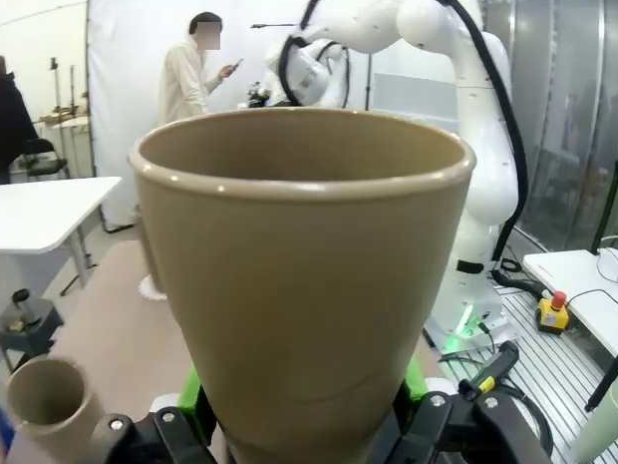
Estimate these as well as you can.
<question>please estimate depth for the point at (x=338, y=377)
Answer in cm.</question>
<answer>7.2</answer>
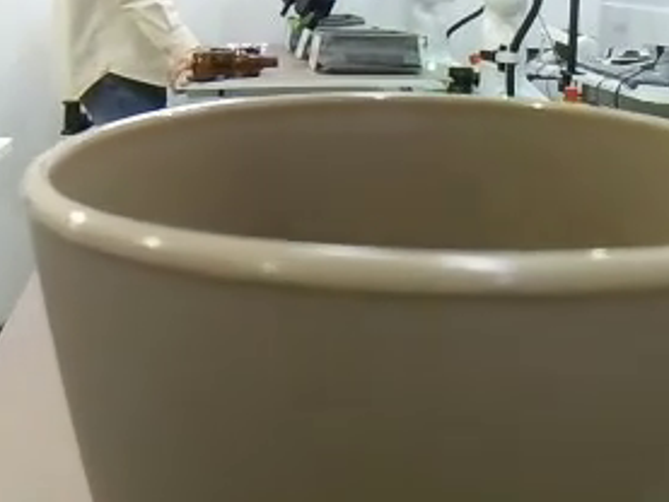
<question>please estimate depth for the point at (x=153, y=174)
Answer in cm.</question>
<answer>10.4</answer>
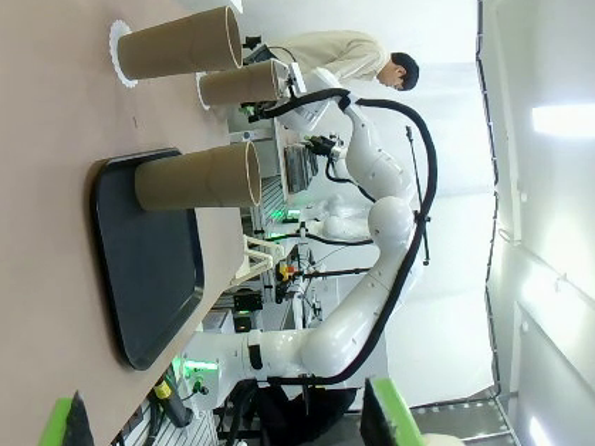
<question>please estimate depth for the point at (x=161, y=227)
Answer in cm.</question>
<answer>73.4</answer>
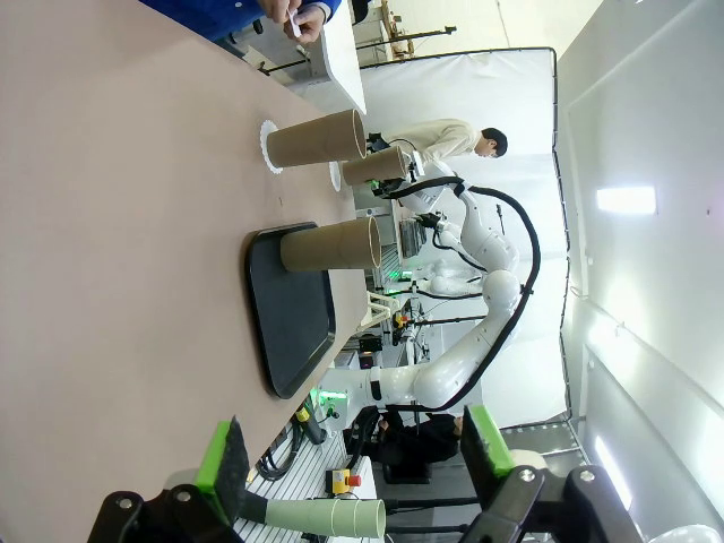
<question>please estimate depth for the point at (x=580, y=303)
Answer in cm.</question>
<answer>381.0</answer>
